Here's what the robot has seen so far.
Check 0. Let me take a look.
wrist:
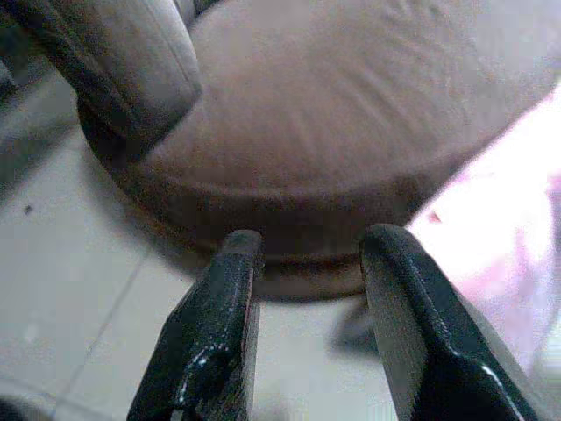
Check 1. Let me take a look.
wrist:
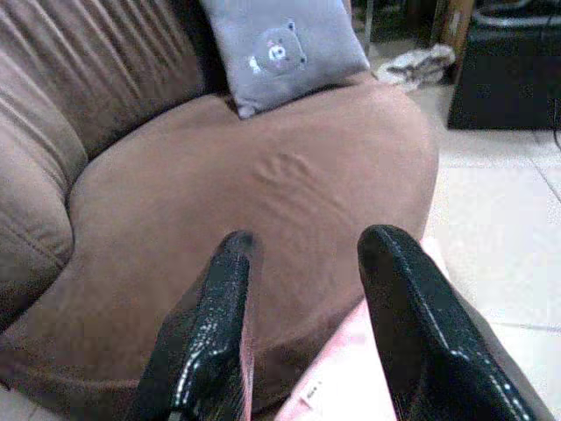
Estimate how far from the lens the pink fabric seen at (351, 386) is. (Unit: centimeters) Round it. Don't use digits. thirty centimetres
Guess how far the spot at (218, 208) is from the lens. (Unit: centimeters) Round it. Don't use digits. forty-two centimetres
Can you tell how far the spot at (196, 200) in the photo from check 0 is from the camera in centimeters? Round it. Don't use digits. forty-one centimetres
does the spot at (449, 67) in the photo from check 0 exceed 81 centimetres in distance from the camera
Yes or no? no
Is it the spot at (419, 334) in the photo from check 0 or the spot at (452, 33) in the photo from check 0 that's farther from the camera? the spot at (452, 33) in the photo from check 0
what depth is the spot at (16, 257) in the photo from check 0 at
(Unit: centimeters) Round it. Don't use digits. seventy-nine centimetres
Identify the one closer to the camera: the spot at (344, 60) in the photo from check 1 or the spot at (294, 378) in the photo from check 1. the spot at (294, 378) in the photo from check 1
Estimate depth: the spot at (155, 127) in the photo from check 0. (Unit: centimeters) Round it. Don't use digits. forty centimetres
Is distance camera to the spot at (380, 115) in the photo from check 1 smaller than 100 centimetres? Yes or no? yes
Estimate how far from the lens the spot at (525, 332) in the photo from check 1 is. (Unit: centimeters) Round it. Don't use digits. sixty-nine centimetres
